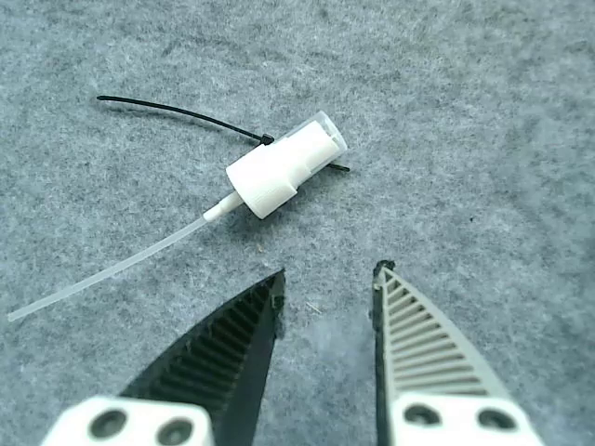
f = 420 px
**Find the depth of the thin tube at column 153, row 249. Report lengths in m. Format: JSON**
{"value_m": 0.168}

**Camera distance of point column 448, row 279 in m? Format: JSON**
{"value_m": 0.150}

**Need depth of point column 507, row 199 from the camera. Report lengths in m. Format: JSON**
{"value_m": 0.151}

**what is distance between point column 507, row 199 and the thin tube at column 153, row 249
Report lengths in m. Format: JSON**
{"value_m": 0.135}

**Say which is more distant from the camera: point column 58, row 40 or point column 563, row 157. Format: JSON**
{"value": "point column 58, row 40"}

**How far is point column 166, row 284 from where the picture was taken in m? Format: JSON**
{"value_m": 0.165}

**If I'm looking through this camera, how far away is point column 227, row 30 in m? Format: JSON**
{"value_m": 0.177}

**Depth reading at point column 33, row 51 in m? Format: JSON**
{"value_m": 0.190}

